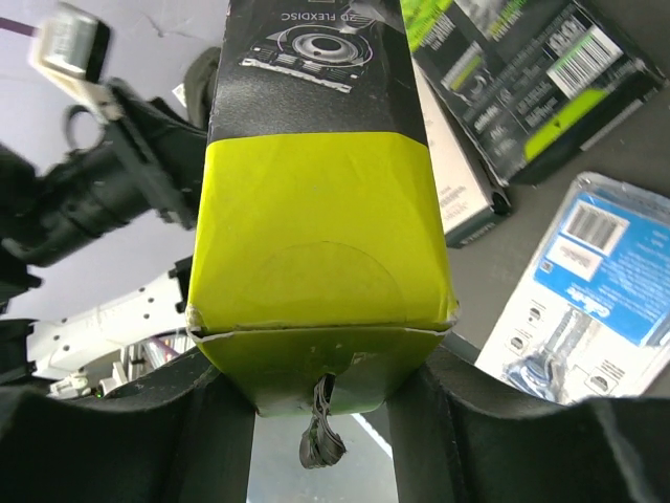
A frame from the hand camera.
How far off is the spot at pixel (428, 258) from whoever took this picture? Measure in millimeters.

I'd say 76 mm.

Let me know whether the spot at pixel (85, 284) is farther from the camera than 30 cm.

yep

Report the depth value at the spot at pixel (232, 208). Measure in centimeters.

It's roughly 7.9 cm from the lens.

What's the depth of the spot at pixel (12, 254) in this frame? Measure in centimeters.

Depth: 29.9 cm.

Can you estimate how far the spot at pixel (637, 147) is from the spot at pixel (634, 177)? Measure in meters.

approx 0.019 m

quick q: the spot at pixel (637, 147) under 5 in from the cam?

nope

